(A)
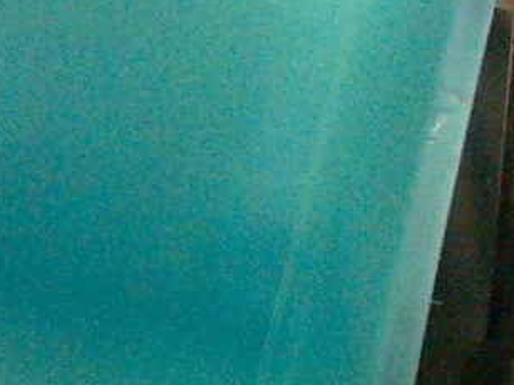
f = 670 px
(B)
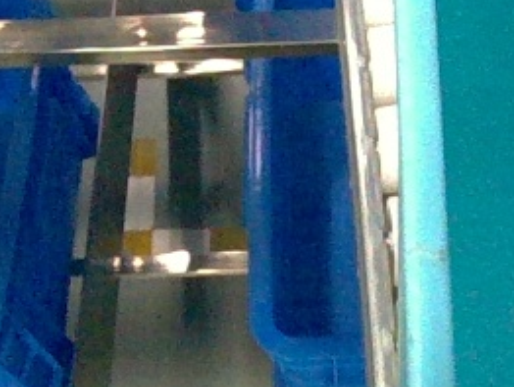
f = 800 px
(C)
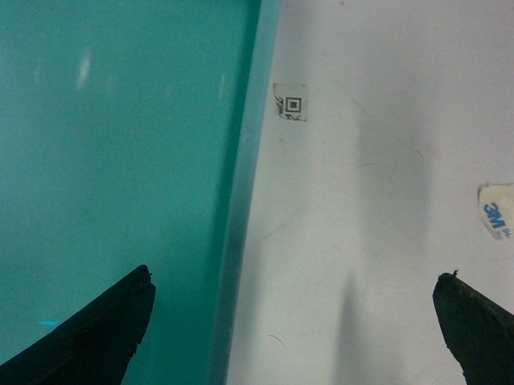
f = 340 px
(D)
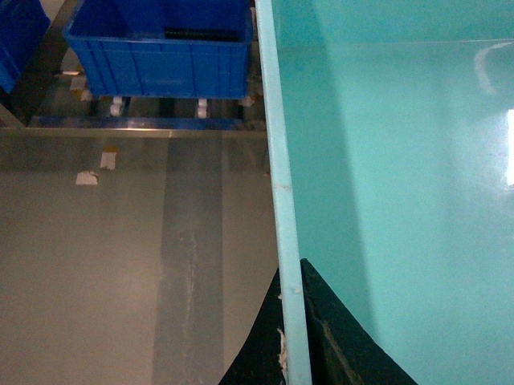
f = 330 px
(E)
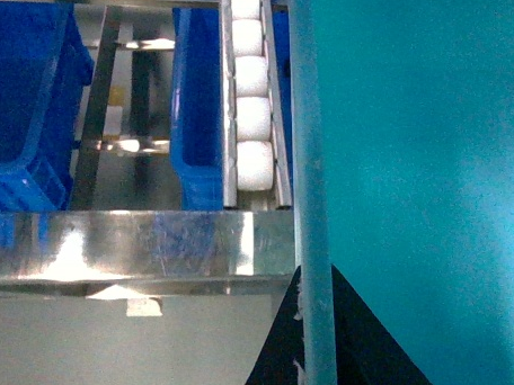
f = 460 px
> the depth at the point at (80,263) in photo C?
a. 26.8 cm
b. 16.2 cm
b.
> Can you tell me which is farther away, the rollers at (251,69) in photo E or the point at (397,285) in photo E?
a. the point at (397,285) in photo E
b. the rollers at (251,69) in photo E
b.
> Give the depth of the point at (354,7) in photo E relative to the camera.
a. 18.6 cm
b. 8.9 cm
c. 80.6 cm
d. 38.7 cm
a.
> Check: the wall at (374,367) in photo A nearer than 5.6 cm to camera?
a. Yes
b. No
b.
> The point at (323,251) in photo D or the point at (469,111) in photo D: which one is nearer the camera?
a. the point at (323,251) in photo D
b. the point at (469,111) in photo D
a.
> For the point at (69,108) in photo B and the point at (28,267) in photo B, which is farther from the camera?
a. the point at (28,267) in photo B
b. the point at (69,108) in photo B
b.
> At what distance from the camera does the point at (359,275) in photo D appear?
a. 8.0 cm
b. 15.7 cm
b.
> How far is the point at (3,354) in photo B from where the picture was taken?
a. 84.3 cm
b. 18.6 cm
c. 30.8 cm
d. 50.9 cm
d.
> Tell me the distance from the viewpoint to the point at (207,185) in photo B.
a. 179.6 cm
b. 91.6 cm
b.
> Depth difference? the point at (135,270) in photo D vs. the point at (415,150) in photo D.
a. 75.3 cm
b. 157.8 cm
a.
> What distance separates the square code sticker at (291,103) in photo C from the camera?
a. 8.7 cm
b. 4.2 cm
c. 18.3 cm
c.
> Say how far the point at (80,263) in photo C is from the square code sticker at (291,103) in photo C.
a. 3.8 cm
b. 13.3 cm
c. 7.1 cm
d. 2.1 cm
b.
